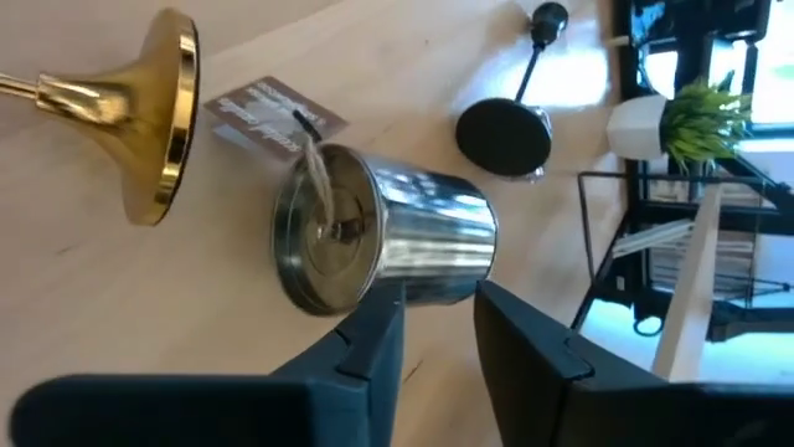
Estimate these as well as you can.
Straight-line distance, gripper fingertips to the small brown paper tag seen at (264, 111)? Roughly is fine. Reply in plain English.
From the fingertips, the distance to the small brown paper tag seen at (264, 111) comes to 13 centimetres.
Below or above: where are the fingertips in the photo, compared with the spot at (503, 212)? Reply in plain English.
In the photo, the fingertips are below the spot at (503, 212).
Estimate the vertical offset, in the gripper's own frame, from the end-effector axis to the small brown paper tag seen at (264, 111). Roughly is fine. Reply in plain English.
For the arm to point straight at the small brown paper tag seen at (264, 111), its up/down shift in the tool frame is 4 centimetres up.
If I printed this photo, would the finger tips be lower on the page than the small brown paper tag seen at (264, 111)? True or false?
True.
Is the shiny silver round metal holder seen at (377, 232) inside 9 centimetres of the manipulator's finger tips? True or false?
true
